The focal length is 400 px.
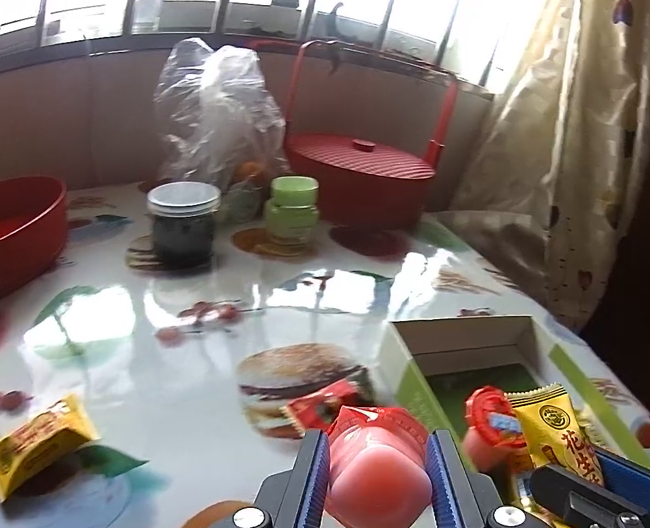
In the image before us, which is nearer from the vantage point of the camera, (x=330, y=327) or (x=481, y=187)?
(x=330, y=327)

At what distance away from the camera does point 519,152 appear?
75.5 cm

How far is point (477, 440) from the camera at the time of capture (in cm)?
19.1

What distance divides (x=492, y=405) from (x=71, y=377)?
27.5cm

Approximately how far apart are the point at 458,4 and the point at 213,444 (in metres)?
0.826

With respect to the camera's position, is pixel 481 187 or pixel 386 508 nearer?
pixel 386 508

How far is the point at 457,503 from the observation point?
72 mm

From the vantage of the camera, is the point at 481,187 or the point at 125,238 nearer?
the point at 125,238

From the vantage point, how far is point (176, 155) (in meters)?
0.439

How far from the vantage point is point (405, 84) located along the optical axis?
2.244 ft

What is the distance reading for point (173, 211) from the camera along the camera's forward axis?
34.3cm

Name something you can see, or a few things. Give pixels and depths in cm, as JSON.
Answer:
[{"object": "pink jelly cup", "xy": [378, 482], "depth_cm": 9.1}, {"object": "dark jar", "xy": [183, 221], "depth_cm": 35.7}, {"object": "open green box", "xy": [409, 384], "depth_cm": 24.0}, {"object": "lidded red basket", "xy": [360, 176], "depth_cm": 47.1}, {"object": "small red packet", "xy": [315, 408], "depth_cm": 23.1}, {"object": "yellow snack packet", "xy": [41, 447], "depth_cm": 16.0}]

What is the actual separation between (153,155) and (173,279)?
300mm

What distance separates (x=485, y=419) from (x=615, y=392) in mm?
212

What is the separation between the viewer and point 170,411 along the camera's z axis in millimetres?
222

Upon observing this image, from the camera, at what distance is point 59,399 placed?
19.0 centimetres

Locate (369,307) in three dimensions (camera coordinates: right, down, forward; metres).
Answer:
(0.039, 0.039, 0.352)

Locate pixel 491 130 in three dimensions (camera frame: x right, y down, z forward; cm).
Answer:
(34.3, -30.2, 77.3)
